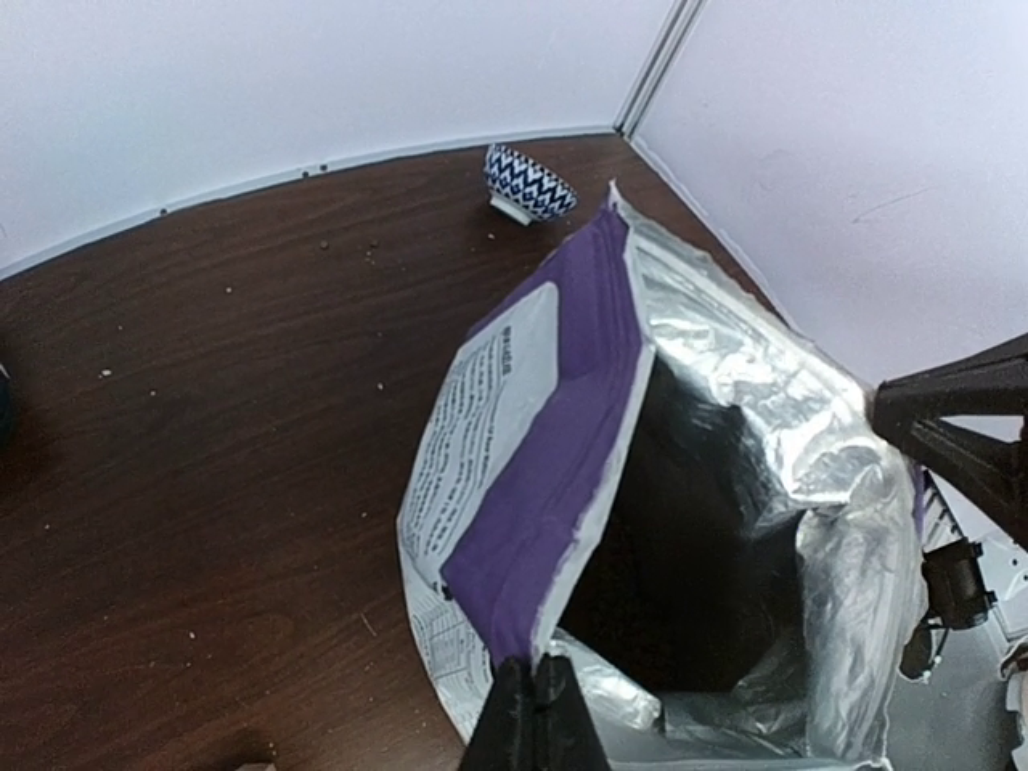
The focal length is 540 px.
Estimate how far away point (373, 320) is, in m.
0.478
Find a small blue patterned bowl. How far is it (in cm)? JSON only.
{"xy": [526, 191], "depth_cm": 52.3}
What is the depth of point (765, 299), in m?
0.674
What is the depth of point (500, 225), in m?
0.588
